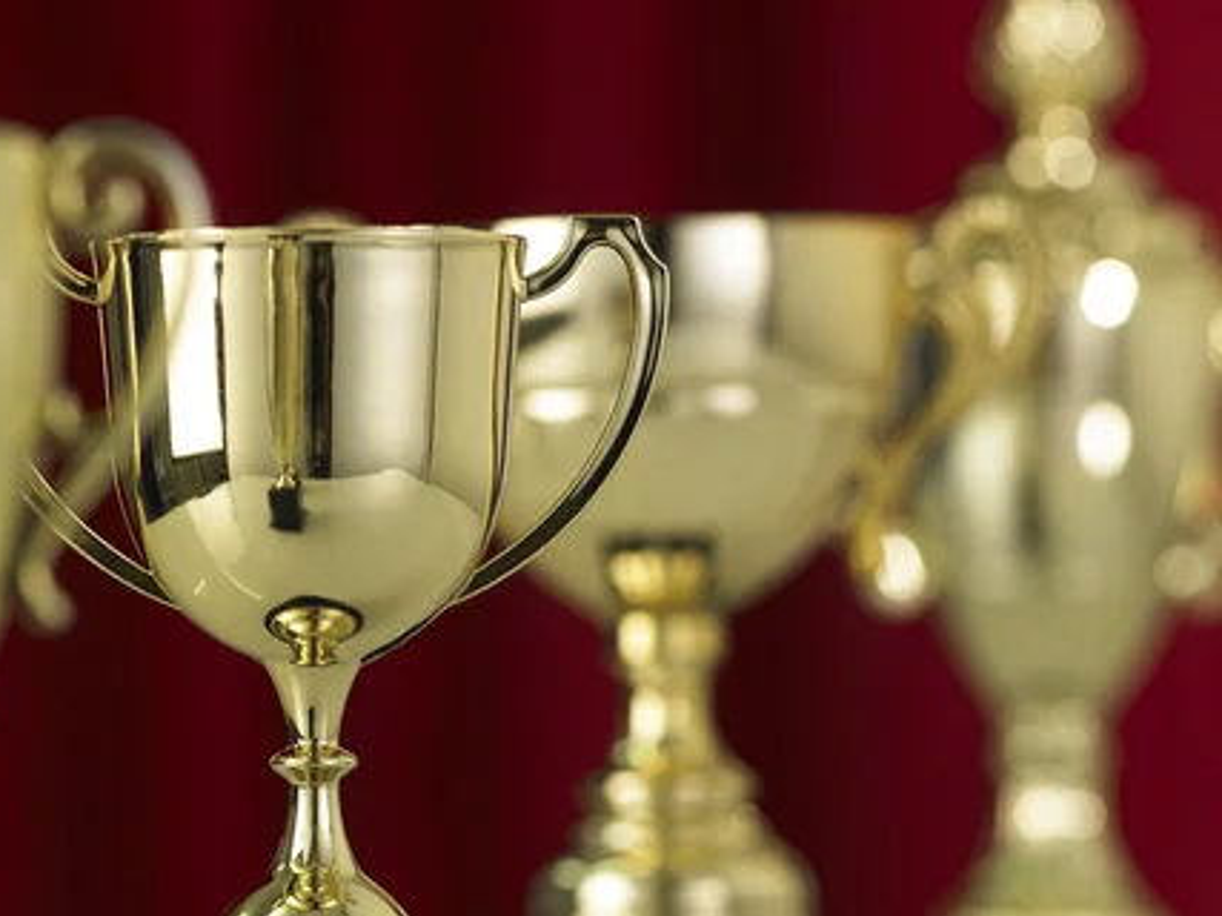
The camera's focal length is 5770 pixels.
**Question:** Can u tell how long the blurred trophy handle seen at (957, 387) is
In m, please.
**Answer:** Approx. 0.10 m

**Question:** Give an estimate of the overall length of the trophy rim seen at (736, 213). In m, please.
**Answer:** Approx. 0.10 m

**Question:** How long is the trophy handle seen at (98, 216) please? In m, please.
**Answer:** Approx. 0.12 m

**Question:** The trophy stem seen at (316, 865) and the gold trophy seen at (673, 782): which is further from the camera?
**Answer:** The gold trophy

